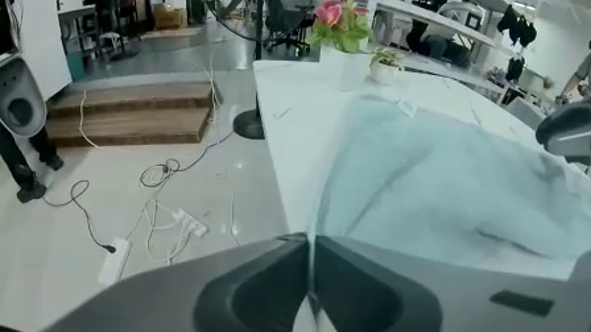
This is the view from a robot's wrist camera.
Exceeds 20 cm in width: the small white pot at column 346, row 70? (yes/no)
no
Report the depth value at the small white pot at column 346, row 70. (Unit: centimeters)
about 30.5 cm
